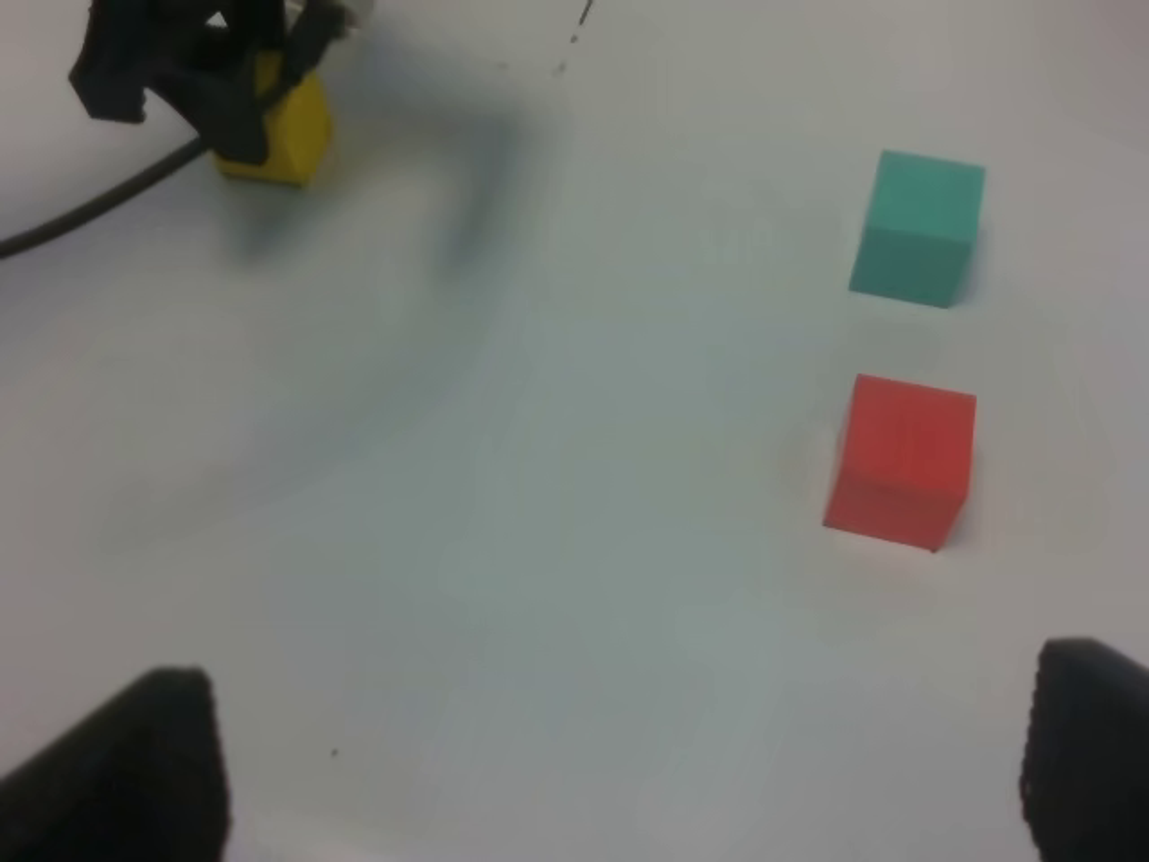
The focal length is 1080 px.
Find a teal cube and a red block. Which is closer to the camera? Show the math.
Teal cube: at (920, 237), depth ≈ 40.6 cm
Red block: at (907, 448), depth ≈ 35.2 cm
Comparison: 35.2 < 40.6
Answer: red block
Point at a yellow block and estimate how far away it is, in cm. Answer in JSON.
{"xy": [297, 124], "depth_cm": 45.7}
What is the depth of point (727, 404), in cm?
40.5
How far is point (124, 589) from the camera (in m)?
0.367
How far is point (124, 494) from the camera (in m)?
0.389
